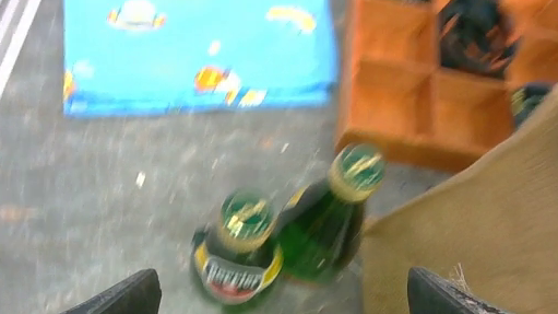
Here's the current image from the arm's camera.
<question>Picture this frame reflected across its vertical center line. On which side of the yellow-labelled green bottle @ (241, 266), left or right, does the dark green bottle @ (325, 222) land?</question>
<answer>left</answer>
<question>If I tell you to grab whichever is farther right in the image, which do you take, the yellow-labelled green bottle @ (241, 266) or the dark green bottle @ (325, 222)?</question>
<answer>the dark green bottle</answer>
